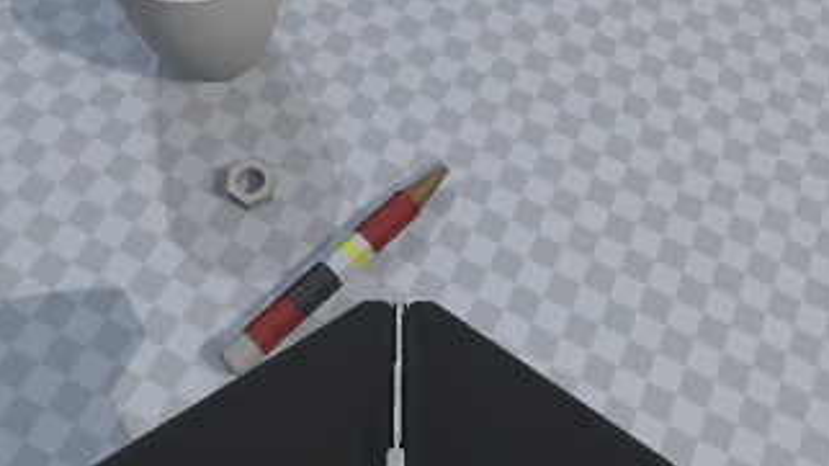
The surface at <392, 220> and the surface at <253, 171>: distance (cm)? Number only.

4.4

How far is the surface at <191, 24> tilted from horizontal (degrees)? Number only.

88

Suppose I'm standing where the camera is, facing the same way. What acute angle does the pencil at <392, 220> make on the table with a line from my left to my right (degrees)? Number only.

46

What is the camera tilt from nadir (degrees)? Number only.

21

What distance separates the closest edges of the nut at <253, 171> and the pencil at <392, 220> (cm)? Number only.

2.4

